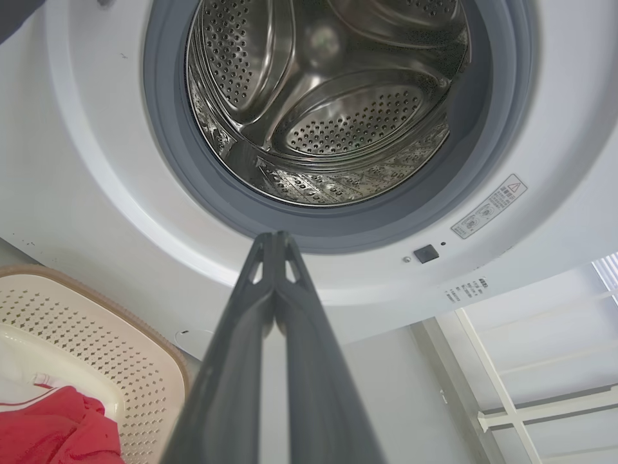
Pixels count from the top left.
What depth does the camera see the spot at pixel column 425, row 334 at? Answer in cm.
169.4 cm
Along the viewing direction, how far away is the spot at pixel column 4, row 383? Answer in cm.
34.7 cm
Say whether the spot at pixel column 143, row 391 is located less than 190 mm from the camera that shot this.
Nope
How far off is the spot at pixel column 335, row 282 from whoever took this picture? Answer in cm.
44.4 cm
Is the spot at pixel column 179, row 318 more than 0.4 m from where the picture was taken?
Yep
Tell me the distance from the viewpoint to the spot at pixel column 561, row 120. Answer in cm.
28.6 cm
